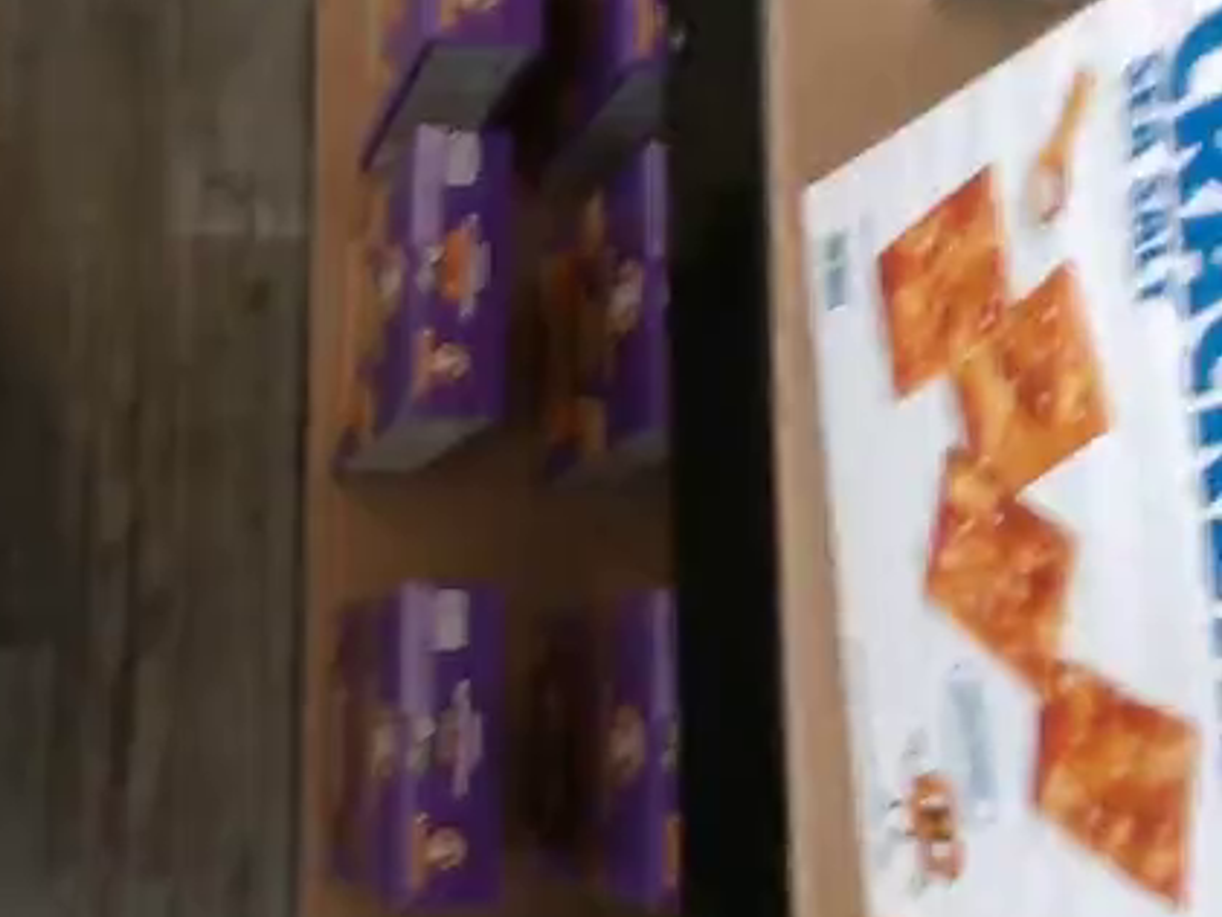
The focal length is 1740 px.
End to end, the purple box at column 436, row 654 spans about 0.138 metres.
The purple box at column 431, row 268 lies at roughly 0.815 metres from the camera.
